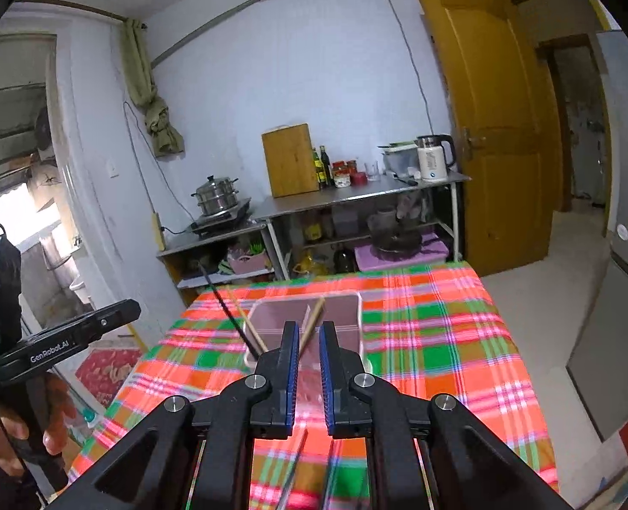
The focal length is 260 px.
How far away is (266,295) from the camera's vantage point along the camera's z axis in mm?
659

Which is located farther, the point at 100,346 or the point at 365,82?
the point at 100,346

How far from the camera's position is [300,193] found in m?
1.648

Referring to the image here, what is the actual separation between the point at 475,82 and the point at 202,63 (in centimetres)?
173.7

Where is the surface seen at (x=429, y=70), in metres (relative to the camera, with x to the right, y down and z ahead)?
(0.773, -1.230, 1.300)

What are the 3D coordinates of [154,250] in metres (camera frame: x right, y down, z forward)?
(-0.971, -0.032, 1.395)

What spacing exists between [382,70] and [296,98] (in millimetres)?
598

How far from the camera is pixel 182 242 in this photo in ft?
4.758

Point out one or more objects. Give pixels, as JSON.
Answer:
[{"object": "clear plastic box", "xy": [343, 315]}, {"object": "black chopstick", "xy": [224, 306]}]

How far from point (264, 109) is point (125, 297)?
1436mm

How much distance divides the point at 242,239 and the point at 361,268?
688mm

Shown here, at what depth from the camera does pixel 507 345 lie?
0.308 metres

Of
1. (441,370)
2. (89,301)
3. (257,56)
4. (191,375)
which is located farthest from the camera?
(89,301)

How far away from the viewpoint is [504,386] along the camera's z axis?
0.829 feet

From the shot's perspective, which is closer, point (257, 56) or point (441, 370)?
point (441, 370)

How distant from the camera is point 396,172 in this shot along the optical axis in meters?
1.467

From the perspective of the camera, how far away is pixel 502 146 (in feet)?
3.793

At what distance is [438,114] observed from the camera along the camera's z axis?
143.2 centimetres
